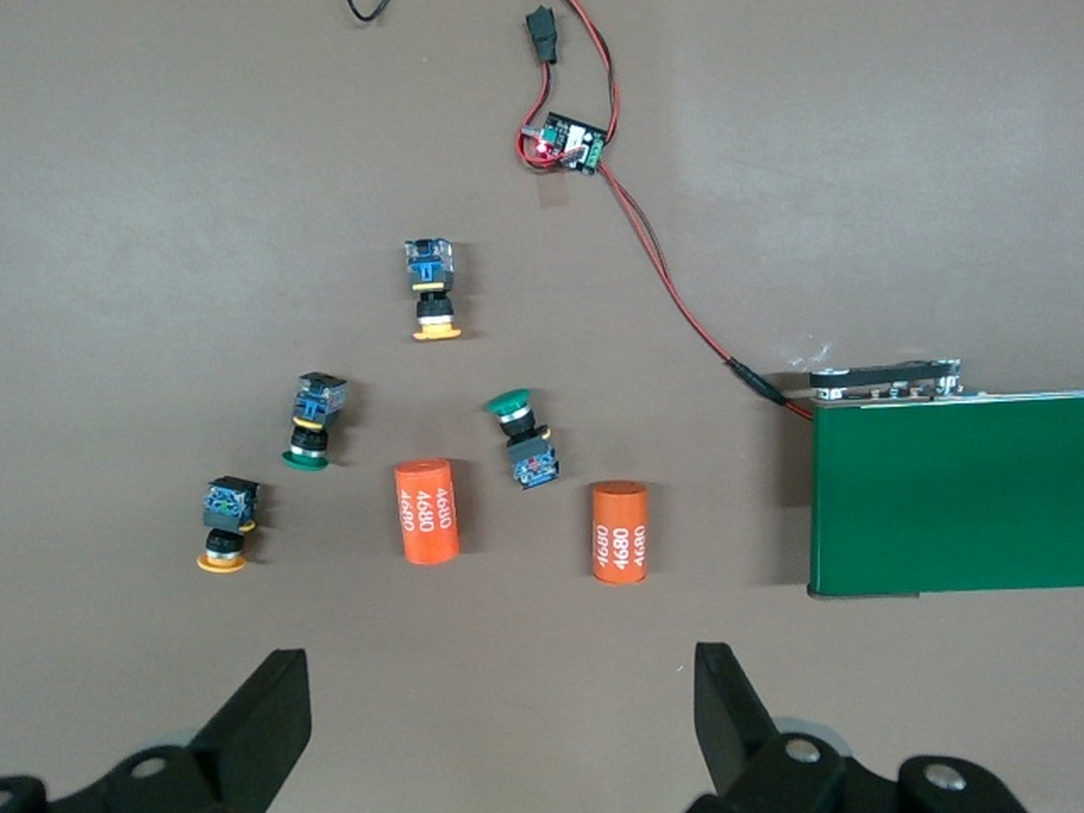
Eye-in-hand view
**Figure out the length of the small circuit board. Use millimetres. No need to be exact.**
50 mm

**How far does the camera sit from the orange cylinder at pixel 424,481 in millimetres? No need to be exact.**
535 mm

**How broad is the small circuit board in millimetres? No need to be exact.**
33 mm

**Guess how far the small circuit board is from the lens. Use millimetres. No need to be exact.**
511 mm

